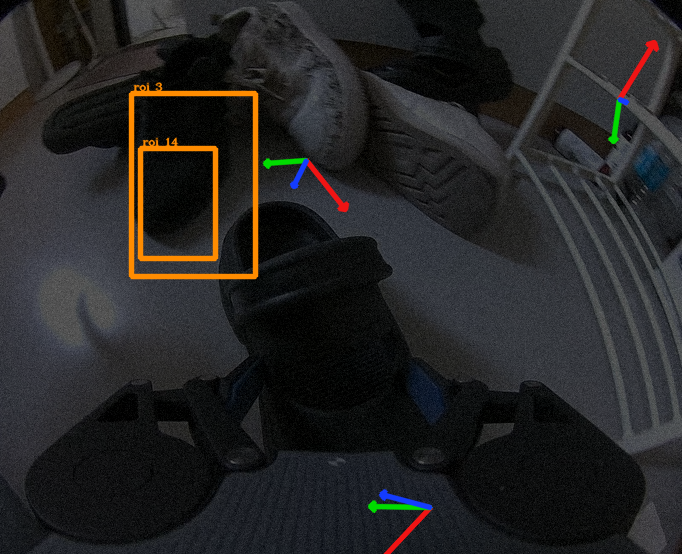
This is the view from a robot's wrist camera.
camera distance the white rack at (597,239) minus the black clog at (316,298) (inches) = 7
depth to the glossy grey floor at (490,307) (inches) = 11
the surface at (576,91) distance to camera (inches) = 16
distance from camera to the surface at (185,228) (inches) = 12
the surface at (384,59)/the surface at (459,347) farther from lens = surface at (384,59)
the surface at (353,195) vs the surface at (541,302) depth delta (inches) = 2
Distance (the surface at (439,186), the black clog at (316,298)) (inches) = 10
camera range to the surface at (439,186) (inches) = 12
